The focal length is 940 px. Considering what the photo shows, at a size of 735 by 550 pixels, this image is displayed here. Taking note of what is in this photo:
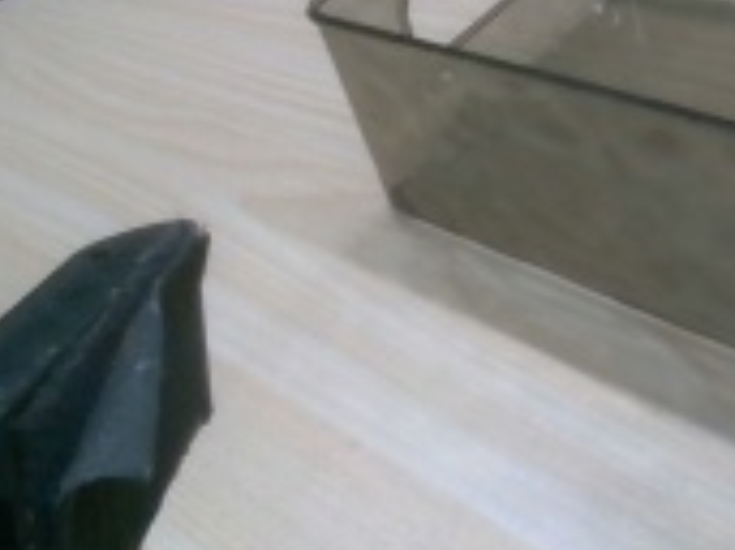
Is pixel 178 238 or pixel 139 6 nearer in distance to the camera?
pixel 178 238

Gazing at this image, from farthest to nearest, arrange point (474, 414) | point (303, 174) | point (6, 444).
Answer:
point (303, 174), point (474, 414), point (6, 444)

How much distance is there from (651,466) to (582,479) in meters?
0.017

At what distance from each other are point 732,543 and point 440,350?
0.310ft

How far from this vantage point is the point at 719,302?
0.723 feet

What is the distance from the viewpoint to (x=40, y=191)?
0.384 m

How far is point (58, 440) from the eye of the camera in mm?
72

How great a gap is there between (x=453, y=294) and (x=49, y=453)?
0.695ft

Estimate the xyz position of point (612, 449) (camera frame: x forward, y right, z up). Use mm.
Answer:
(226, 60, -42)

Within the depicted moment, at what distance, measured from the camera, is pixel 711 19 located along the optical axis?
0.328m

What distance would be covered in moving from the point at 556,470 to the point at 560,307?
5.1cm

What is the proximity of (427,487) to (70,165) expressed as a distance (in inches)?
8.96

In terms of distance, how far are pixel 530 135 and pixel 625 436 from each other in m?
0.077

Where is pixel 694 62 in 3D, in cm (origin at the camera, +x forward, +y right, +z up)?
(31.4, 11.5, 7.5)

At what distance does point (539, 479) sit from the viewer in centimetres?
22.7

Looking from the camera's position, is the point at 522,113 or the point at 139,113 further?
the point at 139,113

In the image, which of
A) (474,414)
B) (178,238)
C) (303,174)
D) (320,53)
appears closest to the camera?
(178,238)

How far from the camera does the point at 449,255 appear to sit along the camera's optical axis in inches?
11.36

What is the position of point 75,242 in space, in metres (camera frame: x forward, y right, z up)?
(0.353, -0.105, 0.012)

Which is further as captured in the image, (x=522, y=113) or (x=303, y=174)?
(x=303, y=174)

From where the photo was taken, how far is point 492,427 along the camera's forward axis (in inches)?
9.50

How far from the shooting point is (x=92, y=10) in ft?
1.610

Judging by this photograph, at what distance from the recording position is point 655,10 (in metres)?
0.342
